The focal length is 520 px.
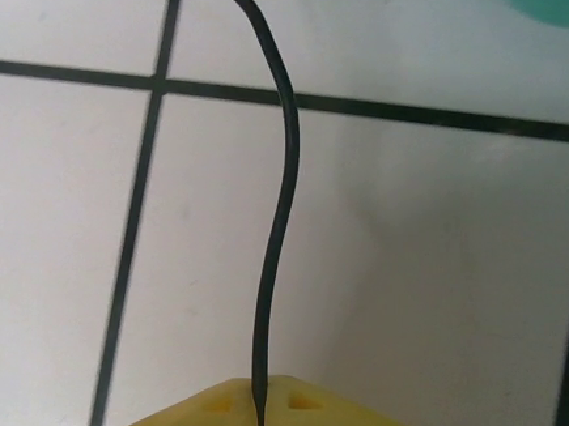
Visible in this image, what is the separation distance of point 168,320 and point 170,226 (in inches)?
0.88

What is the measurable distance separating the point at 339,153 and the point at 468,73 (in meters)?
0.03

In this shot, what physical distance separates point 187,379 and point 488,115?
89 mm

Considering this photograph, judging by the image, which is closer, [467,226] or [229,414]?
[229,414]

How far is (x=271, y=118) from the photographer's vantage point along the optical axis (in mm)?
120

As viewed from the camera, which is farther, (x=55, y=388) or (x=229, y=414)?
(x=55, y=388)

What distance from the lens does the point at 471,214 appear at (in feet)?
0.36

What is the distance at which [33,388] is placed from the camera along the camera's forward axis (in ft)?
0.41

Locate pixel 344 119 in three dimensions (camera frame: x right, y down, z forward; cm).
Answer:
(1.3, -2.1, 11.7)

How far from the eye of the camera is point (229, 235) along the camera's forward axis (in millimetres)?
120

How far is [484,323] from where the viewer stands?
0.11 m

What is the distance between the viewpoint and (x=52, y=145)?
130 mm

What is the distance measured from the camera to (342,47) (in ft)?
0.39

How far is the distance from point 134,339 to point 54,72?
0.07 meters

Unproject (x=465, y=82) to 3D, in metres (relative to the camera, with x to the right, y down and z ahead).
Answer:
(0.038, -0.028, 0.113)

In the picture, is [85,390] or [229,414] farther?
[85,390]

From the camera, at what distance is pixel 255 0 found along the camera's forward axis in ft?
0.40

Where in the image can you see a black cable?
[289, 158]
